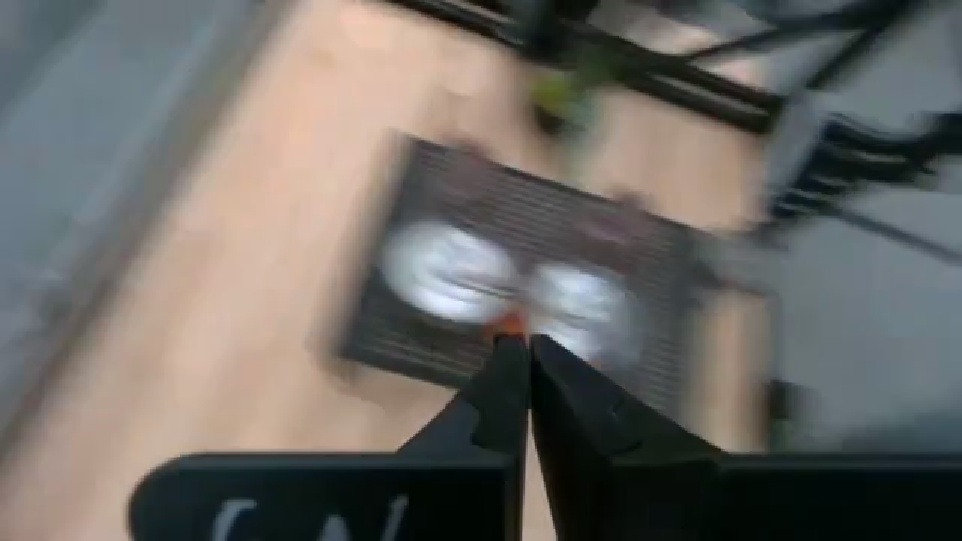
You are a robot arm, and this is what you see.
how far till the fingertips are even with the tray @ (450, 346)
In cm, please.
26 cm.
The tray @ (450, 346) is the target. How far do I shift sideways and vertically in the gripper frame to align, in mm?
Left 40 mm / down 134 mm.
